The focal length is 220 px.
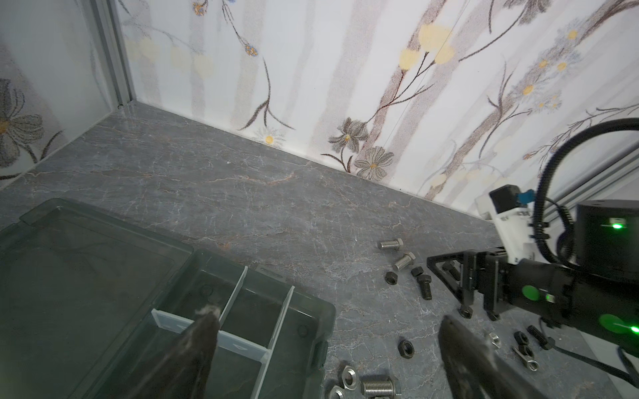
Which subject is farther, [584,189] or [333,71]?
[584,189]

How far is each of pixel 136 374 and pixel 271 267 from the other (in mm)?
302

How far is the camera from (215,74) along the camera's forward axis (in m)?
0.472

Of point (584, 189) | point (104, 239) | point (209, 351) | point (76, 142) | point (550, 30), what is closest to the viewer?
point (209, 351)

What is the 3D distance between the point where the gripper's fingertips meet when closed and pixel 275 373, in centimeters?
23.9

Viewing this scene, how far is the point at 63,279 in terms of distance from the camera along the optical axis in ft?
0.841

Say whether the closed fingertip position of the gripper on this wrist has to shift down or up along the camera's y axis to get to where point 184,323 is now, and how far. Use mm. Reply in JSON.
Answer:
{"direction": "down", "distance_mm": 71}

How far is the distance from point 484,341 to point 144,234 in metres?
0.596

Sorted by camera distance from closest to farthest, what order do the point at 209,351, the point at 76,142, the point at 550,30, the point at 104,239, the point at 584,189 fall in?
the point at 209,351 < the point at 104,239 < the point at 76,142 < the point at 550,30 < the point at 584,189

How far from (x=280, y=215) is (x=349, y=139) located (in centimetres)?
26.9

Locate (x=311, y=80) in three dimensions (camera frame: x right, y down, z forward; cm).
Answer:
(-3.4, -23.6, 48.3)

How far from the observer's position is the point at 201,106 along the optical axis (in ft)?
1.693

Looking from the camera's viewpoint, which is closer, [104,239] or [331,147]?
[104,239]

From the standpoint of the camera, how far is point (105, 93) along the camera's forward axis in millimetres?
453

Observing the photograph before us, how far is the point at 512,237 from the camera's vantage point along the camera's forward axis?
0.909 feet

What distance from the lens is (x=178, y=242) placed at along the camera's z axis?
0.319m

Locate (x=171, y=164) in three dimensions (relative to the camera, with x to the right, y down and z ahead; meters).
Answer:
(-0.286, -0.057, 0.410)

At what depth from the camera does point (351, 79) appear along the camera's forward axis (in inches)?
19.01

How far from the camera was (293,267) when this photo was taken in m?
0.369

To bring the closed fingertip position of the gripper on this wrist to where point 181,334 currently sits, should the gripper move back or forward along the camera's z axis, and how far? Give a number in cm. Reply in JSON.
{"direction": "back", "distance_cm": 1.8}

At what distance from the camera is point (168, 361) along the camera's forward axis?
6.7 centimetres

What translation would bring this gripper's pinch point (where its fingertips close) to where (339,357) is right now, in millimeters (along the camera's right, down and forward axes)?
(18, 158, 215)

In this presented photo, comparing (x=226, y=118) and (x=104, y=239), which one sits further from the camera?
(x=226, y=118)

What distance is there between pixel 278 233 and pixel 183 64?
38.7 centimetres

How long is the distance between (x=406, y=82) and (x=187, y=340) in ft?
1.784

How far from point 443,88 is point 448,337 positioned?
538mm

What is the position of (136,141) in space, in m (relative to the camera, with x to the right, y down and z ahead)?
(-0.353, -0.096, 0.413)
